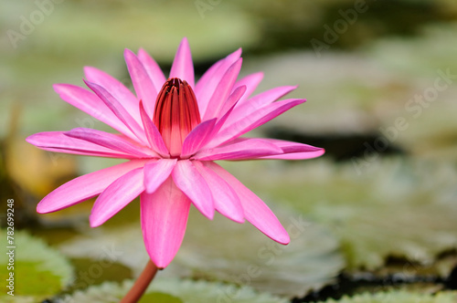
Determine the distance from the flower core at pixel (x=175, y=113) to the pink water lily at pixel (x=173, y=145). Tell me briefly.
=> They're about 1.7 cm apart.
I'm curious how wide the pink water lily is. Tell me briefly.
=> Somewhere near 15.0 cm.
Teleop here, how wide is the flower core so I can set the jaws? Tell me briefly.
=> I'd put it at 2.5 cm.
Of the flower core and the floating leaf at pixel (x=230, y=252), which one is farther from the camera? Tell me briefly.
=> The floating leaf sits farther back.
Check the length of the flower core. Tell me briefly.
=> 4.2 cm, roughly.
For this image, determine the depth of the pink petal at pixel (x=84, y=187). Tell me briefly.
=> The pink petal at pixel (x=84, y=187) sits about 36.1 cm away.
